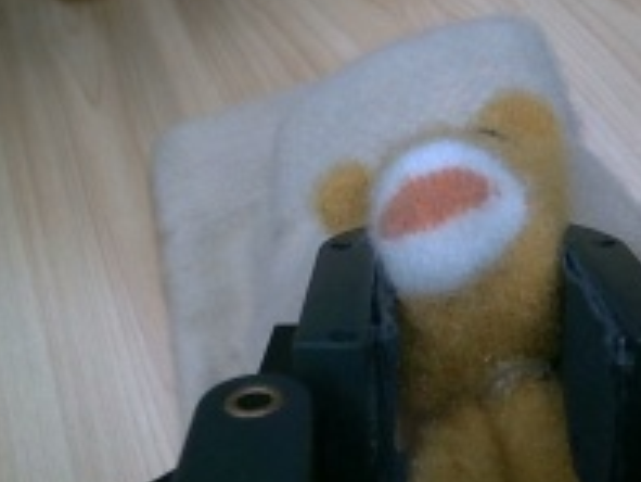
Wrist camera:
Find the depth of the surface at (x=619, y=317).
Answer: around 7.1 cm
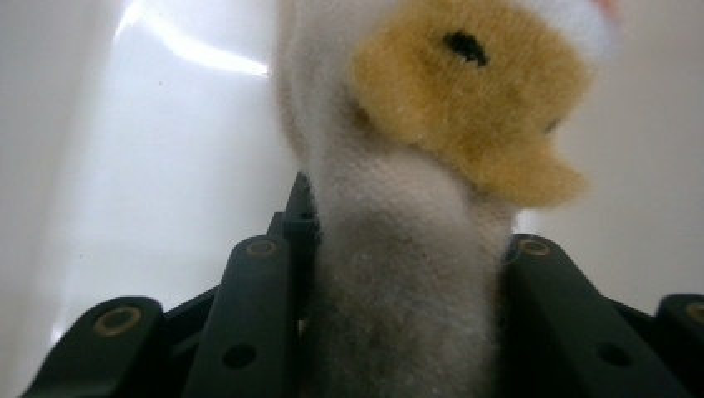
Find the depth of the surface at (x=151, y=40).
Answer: around 13.3 cm
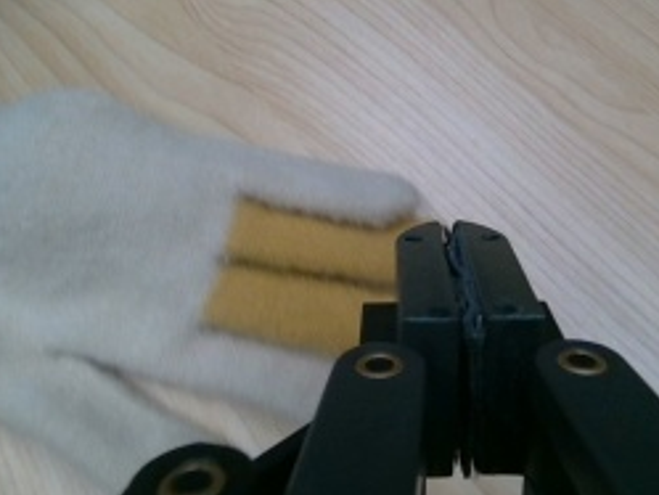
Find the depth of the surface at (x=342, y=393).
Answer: around 6.5 cm
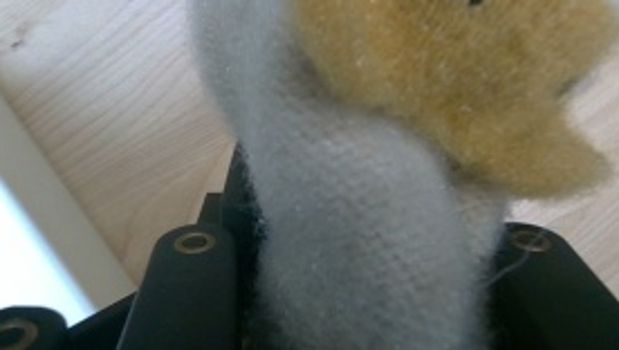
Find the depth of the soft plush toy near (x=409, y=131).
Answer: around 6.5 cm
